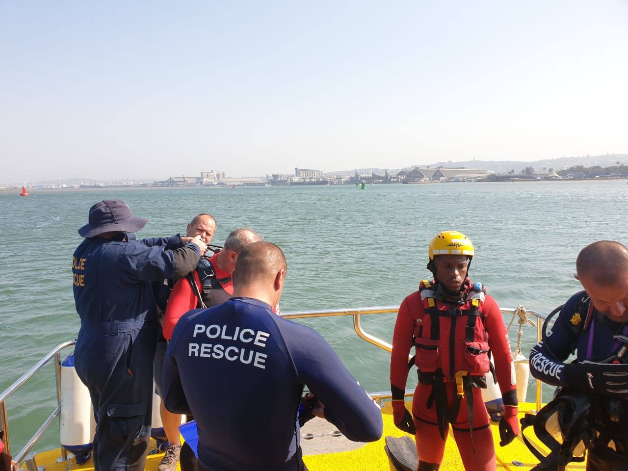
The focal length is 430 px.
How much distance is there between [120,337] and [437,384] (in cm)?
204

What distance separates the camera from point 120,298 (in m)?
2.82

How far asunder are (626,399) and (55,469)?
3.81m

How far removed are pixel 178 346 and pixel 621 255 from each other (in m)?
2.00

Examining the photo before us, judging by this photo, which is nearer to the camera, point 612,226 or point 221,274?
point 221,274

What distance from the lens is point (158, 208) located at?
58.2 metres

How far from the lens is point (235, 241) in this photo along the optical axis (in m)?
3.02

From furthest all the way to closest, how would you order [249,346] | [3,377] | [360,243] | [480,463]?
[360,243], [3,377], [480,463], [249,346]

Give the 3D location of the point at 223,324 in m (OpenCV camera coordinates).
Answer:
(-0.33, 0.32, 1.56)

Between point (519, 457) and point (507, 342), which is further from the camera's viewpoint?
point (519, 457)

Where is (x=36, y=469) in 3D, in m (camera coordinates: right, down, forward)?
(-2.10, 1.77, 3.25)

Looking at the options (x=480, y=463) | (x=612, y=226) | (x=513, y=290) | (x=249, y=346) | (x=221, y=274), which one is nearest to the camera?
(x=249, y=346)

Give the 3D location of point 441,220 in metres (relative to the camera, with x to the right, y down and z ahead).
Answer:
(10.93, -1.28, 36.78)

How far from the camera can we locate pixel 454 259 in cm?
274

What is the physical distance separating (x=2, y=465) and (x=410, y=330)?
2262mm

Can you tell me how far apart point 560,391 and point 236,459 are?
5.45ft

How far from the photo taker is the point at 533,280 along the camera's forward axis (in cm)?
1561

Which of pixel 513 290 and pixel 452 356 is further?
pixel 513 290

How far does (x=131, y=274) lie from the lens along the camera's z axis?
111 inches

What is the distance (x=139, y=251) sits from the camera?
2.87m

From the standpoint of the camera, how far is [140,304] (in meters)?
2.94

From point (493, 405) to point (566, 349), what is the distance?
129 centimetres

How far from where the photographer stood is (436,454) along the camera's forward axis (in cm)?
270
